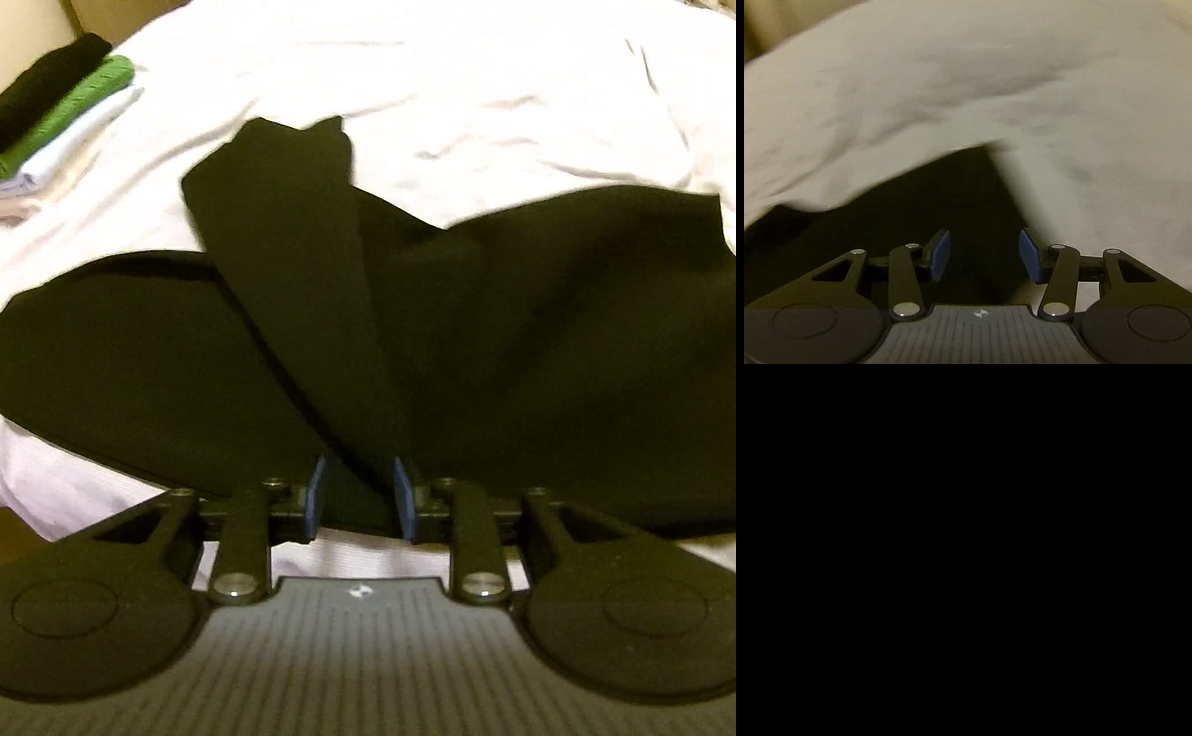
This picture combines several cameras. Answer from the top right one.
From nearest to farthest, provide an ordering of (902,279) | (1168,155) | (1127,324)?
(1127,324) → (902,279) → (1168,155)

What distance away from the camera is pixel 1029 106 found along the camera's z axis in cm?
30.1

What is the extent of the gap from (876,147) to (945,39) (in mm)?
210

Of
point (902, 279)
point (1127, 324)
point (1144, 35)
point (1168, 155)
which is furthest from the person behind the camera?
point (1144, 35)

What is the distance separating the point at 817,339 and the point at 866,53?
0.58 meters

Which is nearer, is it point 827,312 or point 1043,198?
point 827,312

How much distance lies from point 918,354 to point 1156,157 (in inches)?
11.17

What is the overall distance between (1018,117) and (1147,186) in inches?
6.92

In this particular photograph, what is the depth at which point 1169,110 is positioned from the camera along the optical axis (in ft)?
0.75

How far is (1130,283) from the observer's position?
6.0 cm

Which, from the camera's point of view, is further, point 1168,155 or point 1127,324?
point 1168,155

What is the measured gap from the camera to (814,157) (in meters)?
0.37

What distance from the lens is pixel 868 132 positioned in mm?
365

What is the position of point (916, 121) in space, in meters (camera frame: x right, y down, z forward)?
(-0.073, -0.084, 0.336)

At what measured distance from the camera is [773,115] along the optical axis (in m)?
0.48

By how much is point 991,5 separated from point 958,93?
0.741 feet

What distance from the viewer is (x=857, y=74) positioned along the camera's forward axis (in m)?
0.46

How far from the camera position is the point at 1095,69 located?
287 mm

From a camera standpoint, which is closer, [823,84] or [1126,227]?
[1126,227]

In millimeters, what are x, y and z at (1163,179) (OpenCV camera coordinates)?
(203, -2, 204)

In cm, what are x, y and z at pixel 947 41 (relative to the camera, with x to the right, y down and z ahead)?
(-3.6, -23.1, 36.6)

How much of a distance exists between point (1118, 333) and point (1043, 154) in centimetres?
25.0

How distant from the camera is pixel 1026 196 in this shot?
0.26 meters
